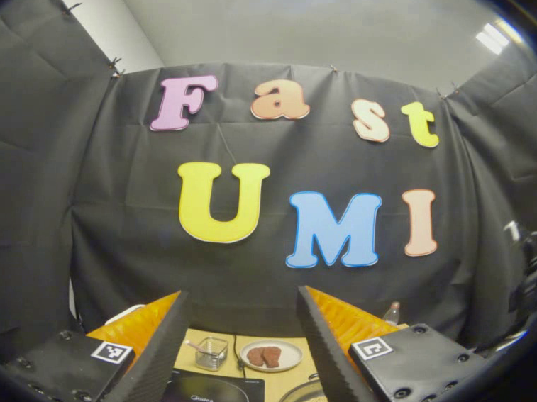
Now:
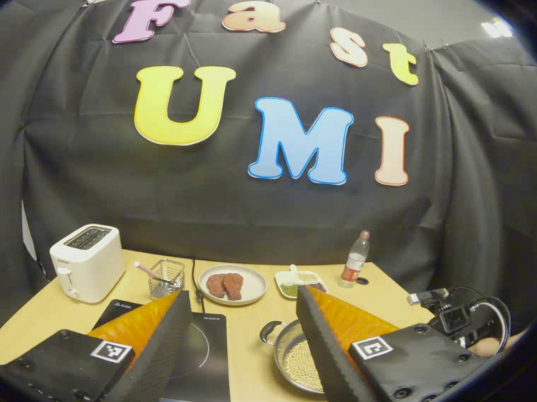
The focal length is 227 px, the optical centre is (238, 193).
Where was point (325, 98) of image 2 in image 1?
[354, 183]
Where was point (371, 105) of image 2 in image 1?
[397, 181]
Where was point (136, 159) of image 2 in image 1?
[183, 250]
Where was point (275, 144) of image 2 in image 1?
[310, 236]
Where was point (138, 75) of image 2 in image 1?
[179, 171]
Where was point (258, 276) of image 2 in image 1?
[295, 348]
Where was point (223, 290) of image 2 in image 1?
[262, 360]
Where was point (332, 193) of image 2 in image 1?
[365, 273]
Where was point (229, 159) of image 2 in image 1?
[268, 251]
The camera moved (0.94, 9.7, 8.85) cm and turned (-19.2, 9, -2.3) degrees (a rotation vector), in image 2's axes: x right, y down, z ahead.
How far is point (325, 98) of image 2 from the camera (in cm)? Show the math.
Match in image 1: (354, 183)
Lens distortion: too large to triangulate
Depth by eye ≈ 74.0 cm
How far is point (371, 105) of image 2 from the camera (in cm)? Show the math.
Match in image 1: (397, 181)
Lens distortion: too large to triangulate
Depth by eye ≈ 75.3 cm
